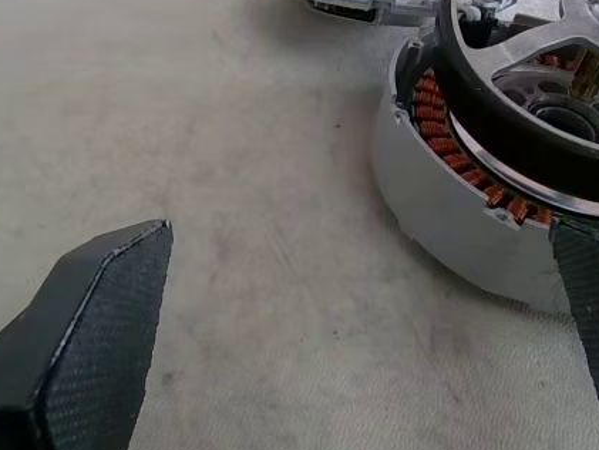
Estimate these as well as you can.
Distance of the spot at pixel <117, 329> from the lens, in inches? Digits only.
3.1
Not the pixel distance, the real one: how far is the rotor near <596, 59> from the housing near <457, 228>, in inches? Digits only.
1.8
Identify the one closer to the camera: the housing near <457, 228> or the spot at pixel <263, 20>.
housing near <457, 228>
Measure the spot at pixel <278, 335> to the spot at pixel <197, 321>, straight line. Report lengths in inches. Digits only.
0.6
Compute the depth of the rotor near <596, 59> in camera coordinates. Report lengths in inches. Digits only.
4.4
